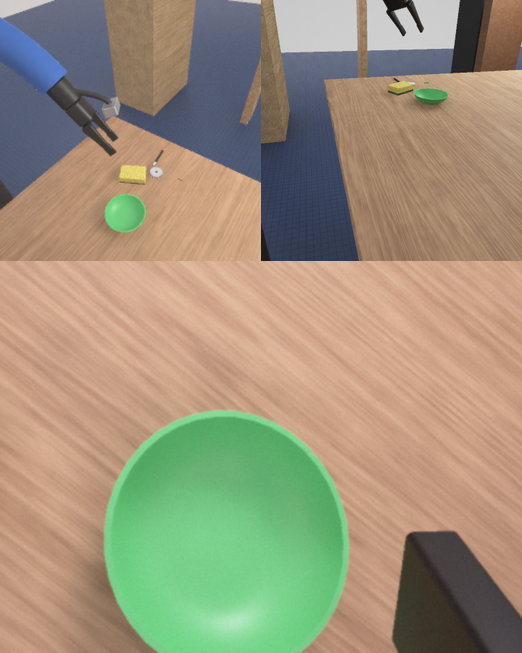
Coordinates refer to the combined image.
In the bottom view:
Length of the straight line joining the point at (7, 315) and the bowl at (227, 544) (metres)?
It's about 0.157 metres.
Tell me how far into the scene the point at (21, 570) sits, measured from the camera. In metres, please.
I'd estimate 0.288 metres.
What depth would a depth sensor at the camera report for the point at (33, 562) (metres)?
0.291 metres from the camera.
